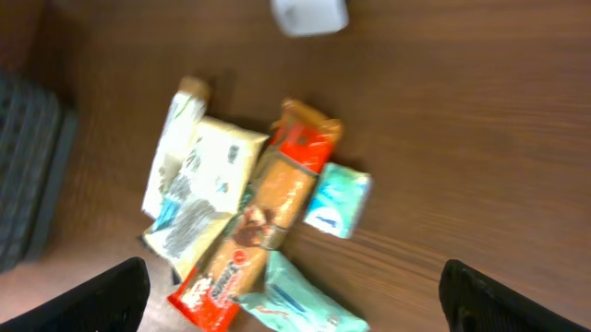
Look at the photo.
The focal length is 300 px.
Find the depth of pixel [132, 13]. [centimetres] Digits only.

63

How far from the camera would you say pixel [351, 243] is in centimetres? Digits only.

35

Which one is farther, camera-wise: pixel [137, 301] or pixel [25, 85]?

pixel [25, 85]

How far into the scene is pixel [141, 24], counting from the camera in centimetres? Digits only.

61

